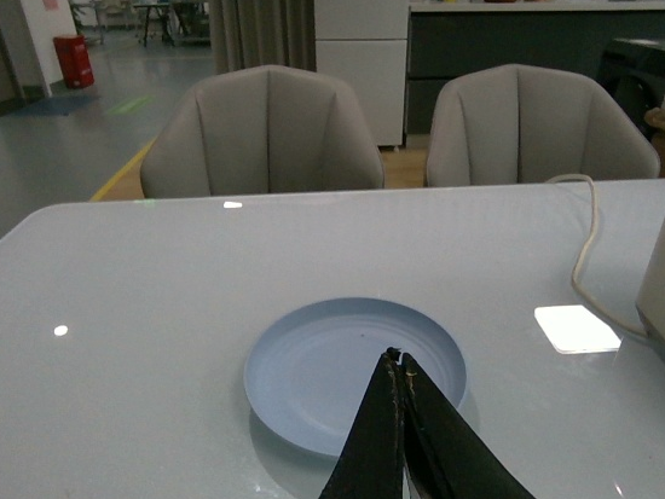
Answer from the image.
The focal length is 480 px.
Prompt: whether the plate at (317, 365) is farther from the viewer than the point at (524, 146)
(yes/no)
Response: No.

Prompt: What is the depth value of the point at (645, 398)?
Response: 41.7 cm.

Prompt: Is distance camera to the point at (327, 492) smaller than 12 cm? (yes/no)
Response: Yes.

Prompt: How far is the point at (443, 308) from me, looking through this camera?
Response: 53.8 cm.

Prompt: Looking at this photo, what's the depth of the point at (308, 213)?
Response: 77.3 cm.

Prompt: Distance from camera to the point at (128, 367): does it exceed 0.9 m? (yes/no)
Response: No.

